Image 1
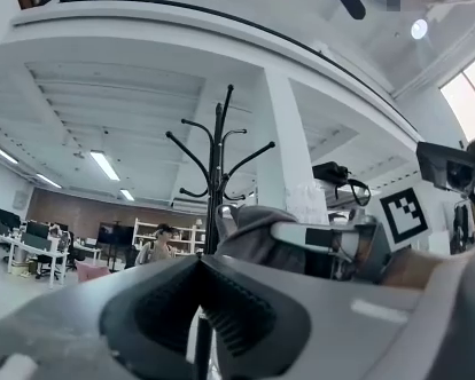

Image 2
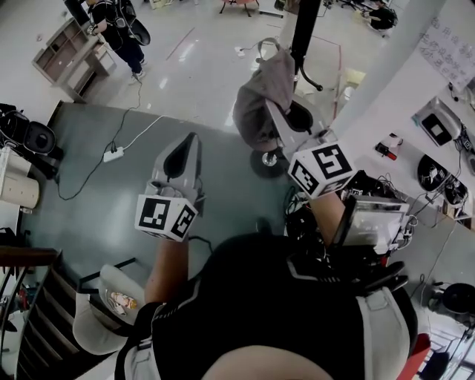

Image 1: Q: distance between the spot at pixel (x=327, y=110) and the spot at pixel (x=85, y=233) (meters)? 5.46 metres
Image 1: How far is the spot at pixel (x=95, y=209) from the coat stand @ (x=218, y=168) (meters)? 4.89 metres
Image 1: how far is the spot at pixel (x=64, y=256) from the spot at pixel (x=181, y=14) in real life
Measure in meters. 4.24 metres
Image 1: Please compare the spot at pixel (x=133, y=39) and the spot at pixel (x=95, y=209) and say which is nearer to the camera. the spot at pixel (x=133, y=39)
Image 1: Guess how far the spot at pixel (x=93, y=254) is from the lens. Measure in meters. 3.75 metres
